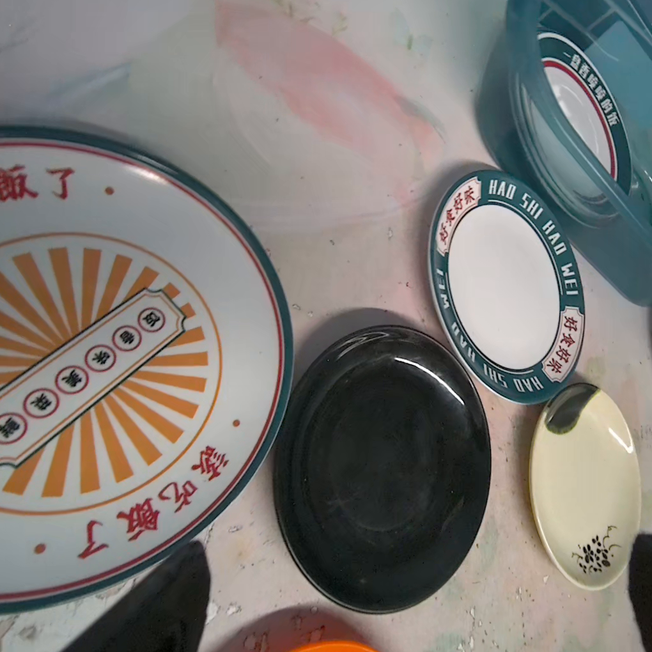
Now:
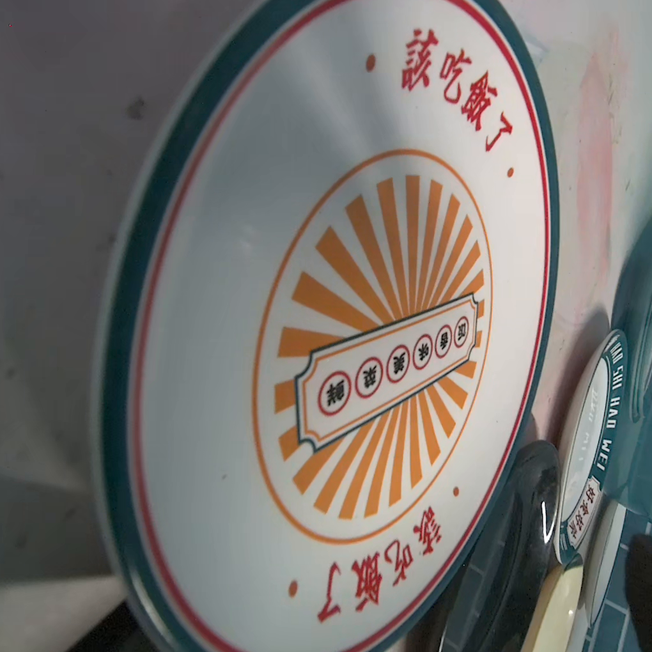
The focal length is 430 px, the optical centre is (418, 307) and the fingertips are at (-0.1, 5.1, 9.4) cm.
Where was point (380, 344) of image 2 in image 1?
[36, 379]
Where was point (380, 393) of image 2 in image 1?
[65, 405]
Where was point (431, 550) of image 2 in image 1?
[218, 474]
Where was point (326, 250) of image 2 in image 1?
out of view
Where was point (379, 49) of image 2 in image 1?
out of view
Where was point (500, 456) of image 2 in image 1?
[274, 377]
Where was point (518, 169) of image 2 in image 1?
[115, 183]
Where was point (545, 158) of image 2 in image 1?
[135, 160]
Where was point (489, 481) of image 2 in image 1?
[270, 400]
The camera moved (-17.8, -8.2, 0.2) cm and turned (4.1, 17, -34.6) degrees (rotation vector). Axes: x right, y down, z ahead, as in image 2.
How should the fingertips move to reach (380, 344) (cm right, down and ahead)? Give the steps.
Same point in image 1: (36, 379)
Lens distortion: small
Without the rotation = (36, 379) rotated by (-4.1, -17, 34.6) degrees = (-243, 70)
Parallax in x = -243 - 380 = -623 px
Pixels from centre = -243 - 418 = -661 px
Depth = (focal length · move right - pixels from centre · move ahead) / parallax = (430 · (-17.8) - (-661) · 0.2) / (-623) = (-7654 - (-132.2)) / (-623) = -7521.8 / (-623) = 12.1 cm
Right of the camera = (x - centre x) · depth / focal length = (380 - 418) · 12.1 / 430 = -1.1 cm
Down from the camera = (y - centre y) · depth / focal length = (344 - 307) · 12.1 / 430 = 1.0 cm
Offset = (right, down, depth) - fingertips = (-1.1, 1.0, 12.1) - (-0.1, 5.1, 9.4) = (-1.0, -4.1, 2.7) cm
Between the fingers? no
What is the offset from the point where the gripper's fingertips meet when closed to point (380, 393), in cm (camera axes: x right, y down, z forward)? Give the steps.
Same point in image 1: (65, 405)
Lens distortion: small
Without the rotation = (65, 405) rotated by (-4.1, -17, 34.6) degrees = (-224, 126)
Parallax in x = -224 - 380 = -604 px
Pixels from centre = -224 - 418 = -642 px
Depth = (focal length · move right - pixels from centre · move ahead) / parallax = (430 · (-17.8) - (-642) · 0.2) / (-604) = (-7654 - (-128.4)) / (-604) = -7525.6 / (-604) = 12.5 cm
Right of the camera ≈ -1.1 cm
Down from the camera ≈ 2.3 cm
Offset = (right, down, depth) - fingertips = (-1.1, 2.3, 12.5) - (-0.1, 5.1, 9.4) = (-1.0, -2.8, 3.1) cm
Between the fingers? no
